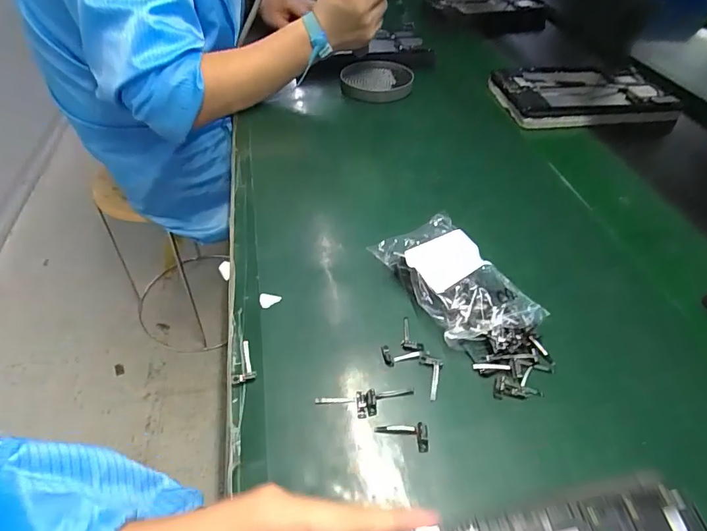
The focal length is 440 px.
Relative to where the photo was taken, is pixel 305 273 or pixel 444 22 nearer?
pixel 305 273

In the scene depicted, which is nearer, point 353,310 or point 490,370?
point 490,370

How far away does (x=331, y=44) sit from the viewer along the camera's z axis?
2.046 ft

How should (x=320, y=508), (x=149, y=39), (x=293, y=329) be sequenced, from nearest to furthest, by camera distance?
1. (x=320, y=508)
2. (x=293, y=329)
3. (x=149, y=39)

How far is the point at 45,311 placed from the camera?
4.280 feet

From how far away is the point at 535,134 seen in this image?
0.653 metres

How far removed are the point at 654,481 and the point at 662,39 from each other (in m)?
1.313

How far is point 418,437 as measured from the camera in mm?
304

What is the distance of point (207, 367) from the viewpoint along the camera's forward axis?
1.179m

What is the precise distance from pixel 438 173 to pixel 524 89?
0.197 meters

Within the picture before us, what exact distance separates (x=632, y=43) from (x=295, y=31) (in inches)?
41.09

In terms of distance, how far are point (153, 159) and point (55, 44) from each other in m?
0.211

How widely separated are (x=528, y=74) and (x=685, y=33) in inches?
28.71

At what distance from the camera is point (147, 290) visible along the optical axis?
1328 mm

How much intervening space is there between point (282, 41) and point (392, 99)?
7.29 inches

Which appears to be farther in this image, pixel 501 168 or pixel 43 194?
pixel 43 194

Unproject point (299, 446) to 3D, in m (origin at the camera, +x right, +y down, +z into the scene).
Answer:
(-0.037, 0.124, 0.303)

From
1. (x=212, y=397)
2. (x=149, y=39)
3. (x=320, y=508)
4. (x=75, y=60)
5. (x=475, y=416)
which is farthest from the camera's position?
(x=212, y=397)

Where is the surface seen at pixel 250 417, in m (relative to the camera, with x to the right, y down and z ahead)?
(-0.073, 0.108, 0.315)

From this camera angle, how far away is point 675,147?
0.718m

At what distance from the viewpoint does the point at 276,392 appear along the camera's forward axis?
332mm

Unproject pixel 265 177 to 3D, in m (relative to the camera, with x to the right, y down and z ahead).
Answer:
(-0.135, -0.135, 0.680)

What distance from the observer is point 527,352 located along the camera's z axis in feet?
1.148
